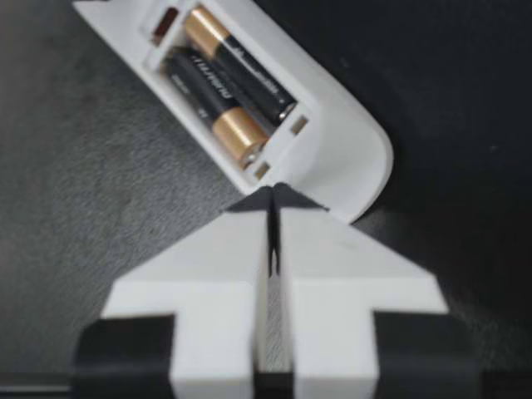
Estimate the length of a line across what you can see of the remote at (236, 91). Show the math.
Physical span ≈ 4.6 cm
Opposite edges: (192, 134), (291, 39)
Span in pixels = √((291 - 192)² + (134 - 39)²) = 137 px
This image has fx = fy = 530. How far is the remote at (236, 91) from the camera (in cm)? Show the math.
Distance from the camera = focal length · physical span / span in pixels = 530 · 4.6 / 137 = 17.8 cm
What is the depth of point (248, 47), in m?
0.17
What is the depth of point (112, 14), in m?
0.19
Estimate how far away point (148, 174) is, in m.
0.23
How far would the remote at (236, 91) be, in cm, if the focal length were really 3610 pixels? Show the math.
Distance from the camera = focal length · physical span / span in pixels = 3610 · 4.6 / 137 = 121.2 cm
